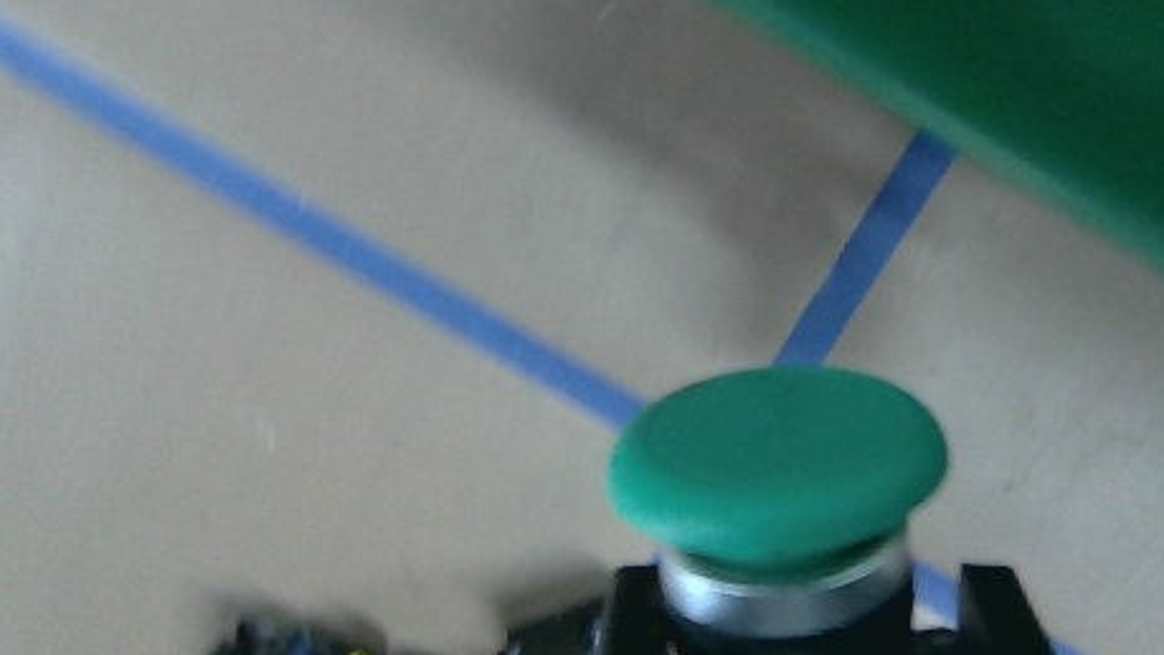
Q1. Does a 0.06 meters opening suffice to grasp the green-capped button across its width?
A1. Yes

